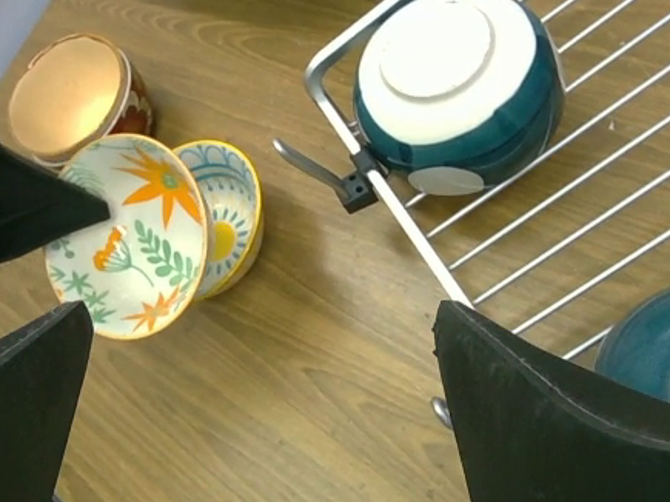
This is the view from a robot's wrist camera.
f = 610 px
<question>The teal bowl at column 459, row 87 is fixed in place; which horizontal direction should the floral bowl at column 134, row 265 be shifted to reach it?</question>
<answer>Right</answer>
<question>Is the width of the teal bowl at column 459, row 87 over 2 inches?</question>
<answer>Yes</answer>
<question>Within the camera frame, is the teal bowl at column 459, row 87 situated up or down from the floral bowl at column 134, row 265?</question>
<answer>Up</answer>
